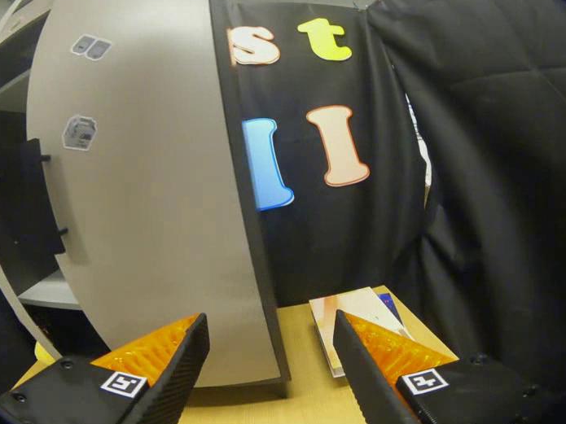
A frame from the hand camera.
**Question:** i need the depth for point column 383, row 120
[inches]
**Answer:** 33.7 inches

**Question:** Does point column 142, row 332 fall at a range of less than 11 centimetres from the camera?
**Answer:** Nope

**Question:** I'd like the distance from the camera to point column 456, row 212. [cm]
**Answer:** 73.0 centimetres

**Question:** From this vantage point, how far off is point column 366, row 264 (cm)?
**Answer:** 88.9 centimetres

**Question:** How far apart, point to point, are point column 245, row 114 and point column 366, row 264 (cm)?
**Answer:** 72.1 centimetres

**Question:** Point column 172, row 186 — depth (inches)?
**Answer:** 9.7 inches

